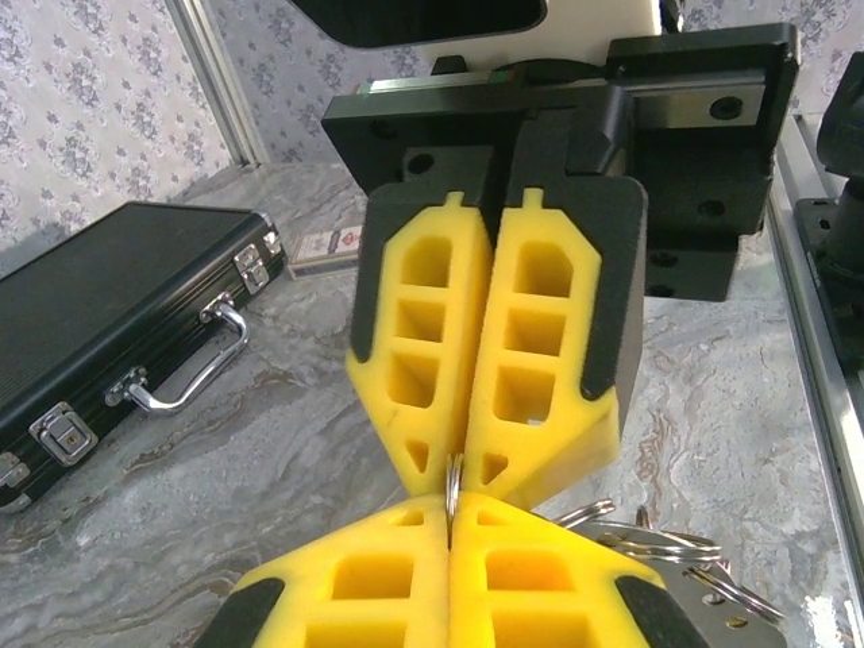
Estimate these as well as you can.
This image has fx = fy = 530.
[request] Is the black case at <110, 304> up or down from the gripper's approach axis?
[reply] Shift down.
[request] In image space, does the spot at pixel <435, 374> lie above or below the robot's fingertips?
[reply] In the image, the spot at pixel <435, 374> is above the robot's fingertips.
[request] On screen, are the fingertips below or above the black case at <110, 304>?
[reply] In the shot, the fingertips are below the black case at <110, 304>.
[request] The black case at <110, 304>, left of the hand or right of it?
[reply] Looks like left.
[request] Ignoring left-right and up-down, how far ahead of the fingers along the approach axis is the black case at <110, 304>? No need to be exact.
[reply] 30 centimeters from the fingertips.
